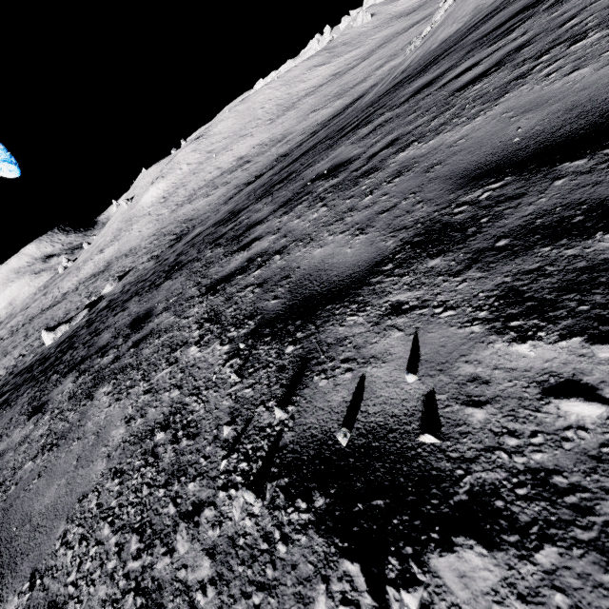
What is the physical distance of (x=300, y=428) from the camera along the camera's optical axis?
120cm

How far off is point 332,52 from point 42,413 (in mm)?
85494

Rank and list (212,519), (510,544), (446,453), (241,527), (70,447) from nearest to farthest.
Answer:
(510,544), (446,453), (241,527), (212,519), (70,447)

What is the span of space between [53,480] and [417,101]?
6598mm

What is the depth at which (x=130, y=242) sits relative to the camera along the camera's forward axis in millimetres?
53938

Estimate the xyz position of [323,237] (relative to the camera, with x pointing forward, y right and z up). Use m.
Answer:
(2.78, 0.17, 0.61)

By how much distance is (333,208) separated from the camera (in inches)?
129

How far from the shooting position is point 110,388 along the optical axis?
3.20 meters

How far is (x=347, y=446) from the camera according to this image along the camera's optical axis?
101cm

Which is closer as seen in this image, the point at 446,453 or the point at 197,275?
the point at 446,453

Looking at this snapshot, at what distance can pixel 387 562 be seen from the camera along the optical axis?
717mm

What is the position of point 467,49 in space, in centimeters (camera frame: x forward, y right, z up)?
(553, 296, 462)

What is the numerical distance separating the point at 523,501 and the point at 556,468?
103 millimetres

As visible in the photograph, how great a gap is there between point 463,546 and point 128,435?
2.13 metres

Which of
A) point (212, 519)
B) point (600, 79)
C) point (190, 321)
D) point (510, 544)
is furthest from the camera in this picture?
point (190, 321)

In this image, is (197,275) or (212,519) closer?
(212,519)

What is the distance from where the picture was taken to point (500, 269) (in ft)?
3.93

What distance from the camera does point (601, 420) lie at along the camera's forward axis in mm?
681

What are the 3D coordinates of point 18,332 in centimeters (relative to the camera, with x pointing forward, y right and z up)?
(5078, -4769, -468)

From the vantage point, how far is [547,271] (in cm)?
106

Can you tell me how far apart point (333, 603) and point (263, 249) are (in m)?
3.42

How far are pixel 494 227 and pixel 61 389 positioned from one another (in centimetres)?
605

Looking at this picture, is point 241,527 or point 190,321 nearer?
point 241,527
